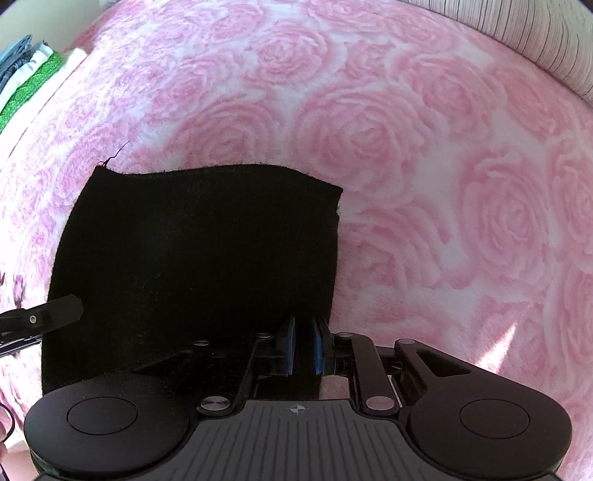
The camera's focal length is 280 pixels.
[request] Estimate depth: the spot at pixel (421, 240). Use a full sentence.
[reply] Looking through the camera, the spot at pixel (421, 240) is about 7.8 inches away.
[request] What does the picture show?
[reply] A robot gripper is over a piece of black cloth lying on a pink rose-patterned bed cover, with some folded fabrics at the upper left.
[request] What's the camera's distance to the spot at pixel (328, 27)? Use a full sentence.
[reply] The range from the camera to the spot at pixel (328, 27) is 10.9 inches.
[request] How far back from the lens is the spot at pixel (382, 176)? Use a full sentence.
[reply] Measured from the camera, the spot at pixel (382, 176) is 8.4 inches away.
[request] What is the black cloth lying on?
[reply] A pink rose-patterned bed cover
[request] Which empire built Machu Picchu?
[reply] The Inca Empire
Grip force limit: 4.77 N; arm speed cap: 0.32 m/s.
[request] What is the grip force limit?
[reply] 4.77 N
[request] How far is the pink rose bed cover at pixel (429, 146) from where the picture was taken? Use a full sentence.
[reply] In this image, the depth of the pink rose bed cover at pixel (429, 146) is roughly 8.6 inches.
